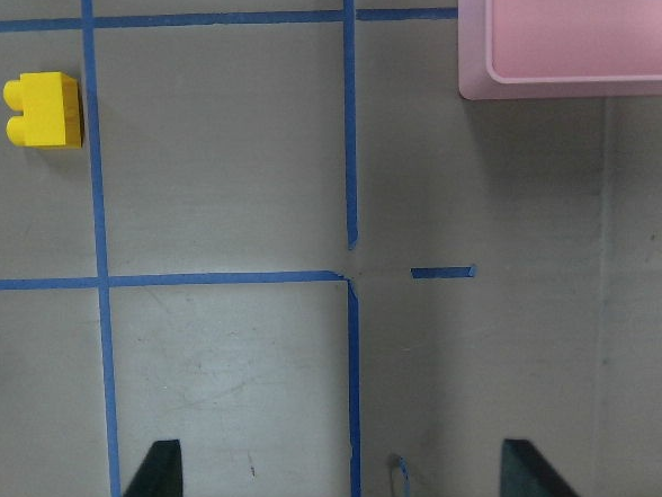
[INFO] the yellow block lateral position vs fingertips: 9.5in to the left
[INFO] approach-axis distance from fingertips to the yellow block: 12.5in
